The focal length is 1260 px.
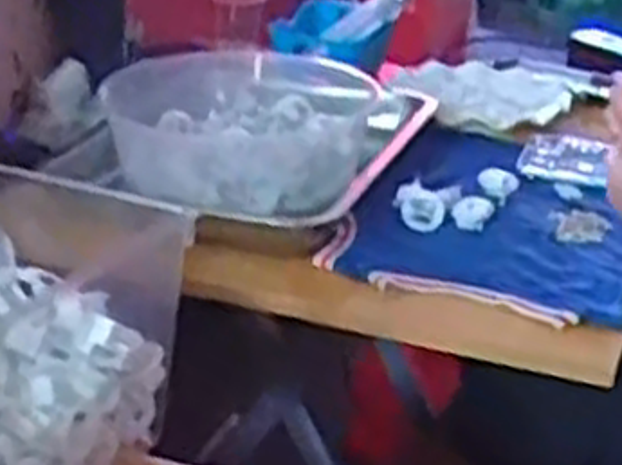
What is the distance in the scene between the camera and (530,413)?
1.151 m

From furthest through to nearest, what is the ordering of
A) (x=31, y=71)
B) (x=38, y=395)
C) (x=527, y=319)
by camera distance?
1. (x=31, y=71)
2. (x=527, y=319)
3. (x=38, y=395)

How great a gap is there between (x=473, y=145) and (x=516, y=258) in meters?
0.251

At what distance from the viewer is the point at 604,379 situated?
3.016ft

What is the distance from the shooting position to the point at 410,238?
107.0cm

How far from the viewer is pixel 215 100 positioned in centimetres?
130.6

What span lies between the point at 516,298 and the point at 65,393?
42.9 cm

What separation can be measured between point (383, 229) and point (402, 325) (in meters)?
0.134

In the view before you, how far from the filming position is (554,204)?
1.143 meters

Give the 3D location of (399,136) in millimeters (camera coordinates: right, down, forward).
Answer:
(87, -95, 1261)

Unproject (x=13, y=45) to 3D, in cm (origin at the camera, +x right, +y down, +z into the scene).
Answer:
(-28.5, -17.8, 121.1)

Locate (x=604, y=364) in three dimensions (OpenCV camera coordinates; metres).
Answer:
(0.212, 0.096, 0.921)

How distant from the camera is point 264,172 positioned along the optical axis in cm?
109.7

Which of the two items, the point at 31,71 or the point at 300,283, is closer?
the point at 300,283

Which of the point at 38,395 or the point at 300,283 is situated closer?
the point at 38,395

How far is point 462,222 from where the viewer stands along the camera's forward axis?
109.7 centimetres

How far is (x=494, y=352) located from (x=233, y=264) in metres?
0.219

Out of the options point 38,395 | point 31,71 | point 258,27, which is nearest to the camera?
point 38,395

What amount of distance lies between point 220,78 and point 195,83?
0.089 feet

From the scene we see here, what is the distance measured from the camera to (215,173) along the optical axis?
1.101 metres

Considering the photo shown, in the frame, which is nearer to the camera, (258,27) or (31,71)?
(31,71)

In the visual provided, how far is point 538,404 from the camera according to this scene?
114.6cm

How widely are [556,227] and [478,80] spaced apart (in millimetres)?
347
